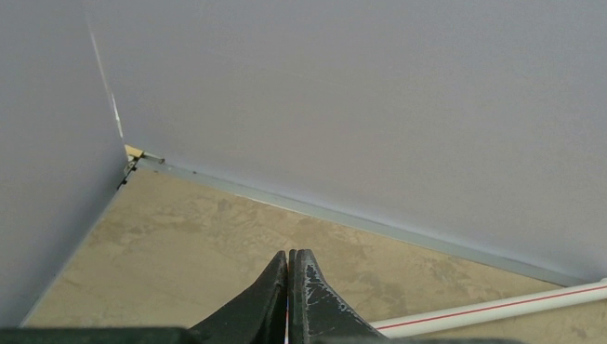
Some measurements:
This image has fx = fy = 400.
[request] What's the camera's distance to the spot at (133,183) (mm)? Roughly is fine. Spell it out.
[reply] six hundred eight millimetres
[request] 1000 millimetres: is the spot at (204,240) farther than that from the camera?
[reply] no
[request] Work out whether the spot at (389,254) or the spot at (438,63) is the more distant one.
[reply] the spot at (389,254)
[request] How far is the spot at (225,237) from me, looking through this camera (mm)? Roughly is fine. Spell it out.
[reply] five hundred sixty-eight millimetres
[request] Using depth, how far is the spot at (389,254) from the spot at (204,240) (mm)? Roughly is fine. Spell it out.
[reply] two hundred sixty-seven millimetres
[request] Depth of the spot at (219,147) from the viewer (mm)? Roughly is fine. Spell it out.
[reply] five hundred ninety-six millimetres
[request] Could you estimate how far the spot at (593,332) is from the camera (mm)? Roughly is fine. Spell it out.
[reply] five hundred thirty-nine millimetres
